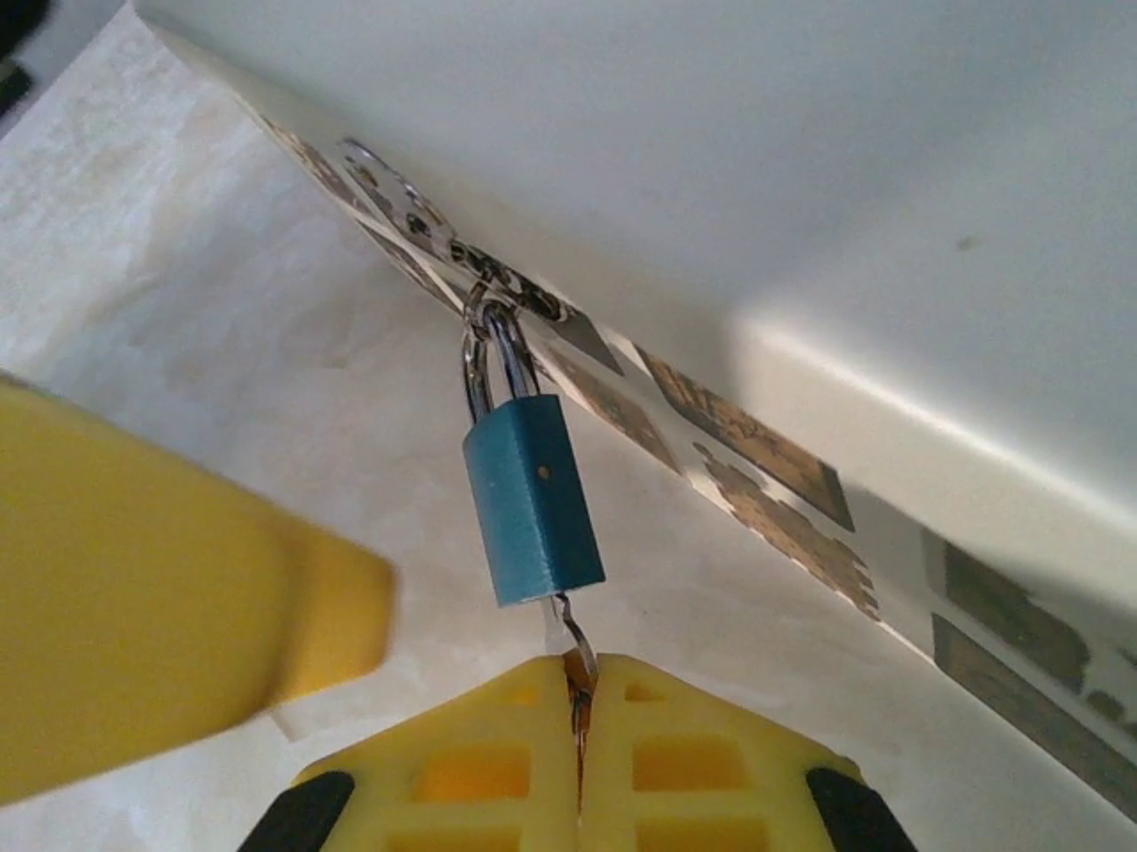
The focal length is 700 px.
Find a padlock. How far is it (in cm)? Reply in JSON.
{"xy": [535, 522], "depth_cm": 8.3}
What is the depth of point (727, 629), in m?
0.113
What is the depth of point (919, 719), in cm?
9.6
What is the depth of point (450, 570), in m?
0.142
